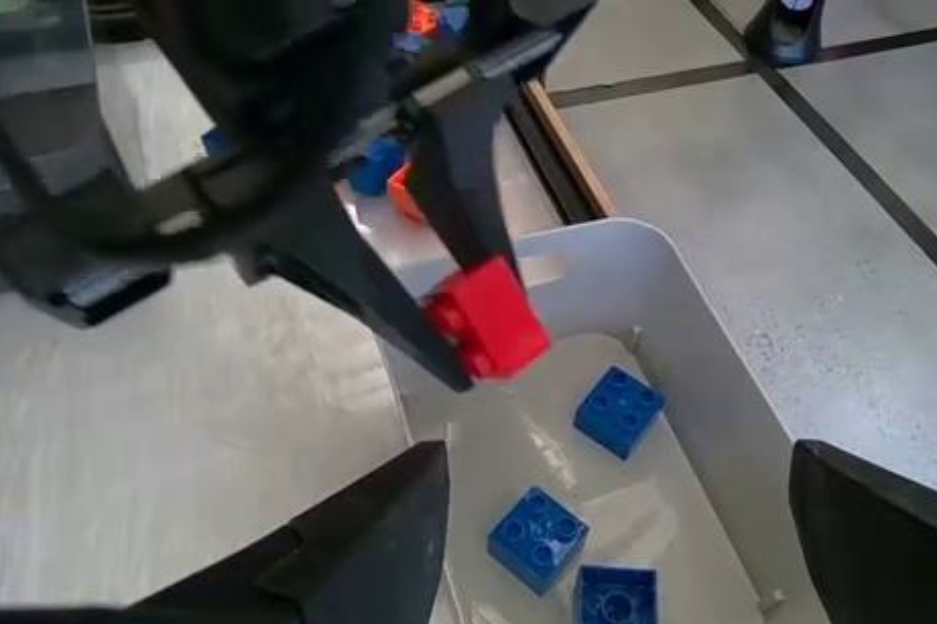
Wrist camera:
How wide does the blue block @ (539, 535) measure? Reply in plain English.
Answer: roughly 3.2 cm
What's the range from the camera to the blue block @ (539, 535)? Reply in plain English.
Answer: I'd estimate 27.9 cm.
